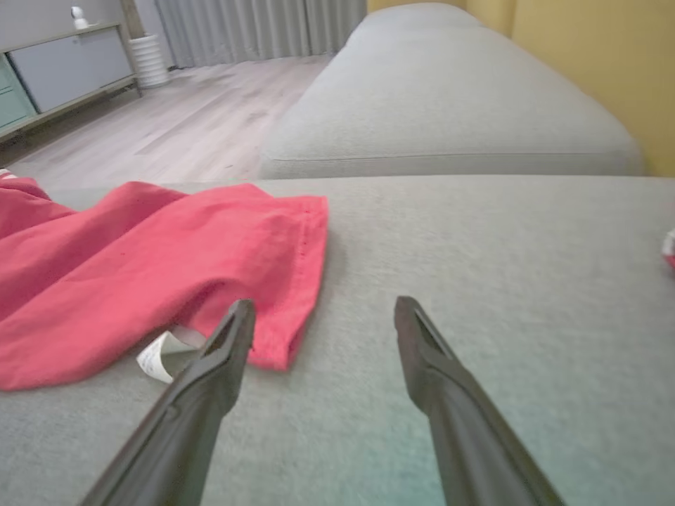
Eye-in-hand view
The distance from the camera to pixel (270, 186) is 350 mm.
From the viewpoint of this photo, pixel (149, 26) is 3187 mm away.
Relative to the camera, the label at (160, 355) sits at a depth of 158 mm.
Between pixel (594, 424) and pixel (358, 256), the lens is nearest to pixel (594, 424).
